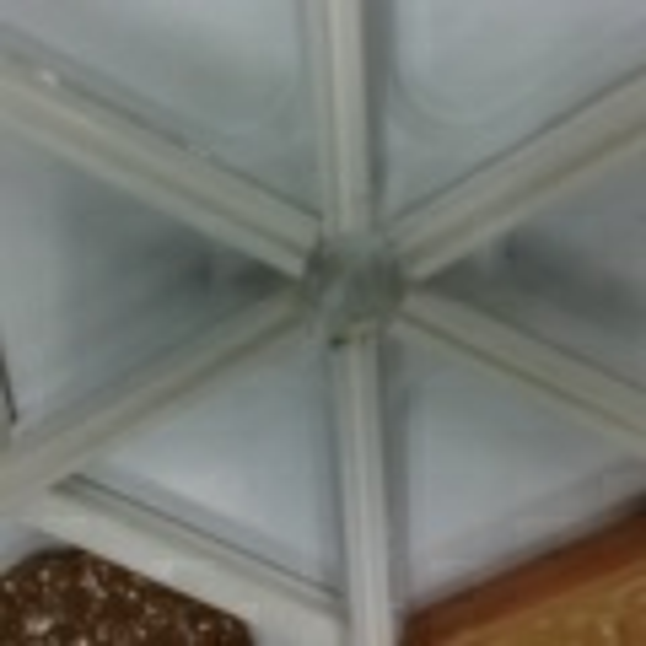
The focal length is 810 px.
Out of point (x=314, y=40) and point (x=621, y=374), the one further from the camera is point (x=621, y=374).
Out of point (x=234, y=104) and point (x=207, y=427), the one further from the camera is point (x=207, y=427).
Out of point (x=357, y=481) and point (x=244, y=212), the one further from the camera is point (x=357, y=481).
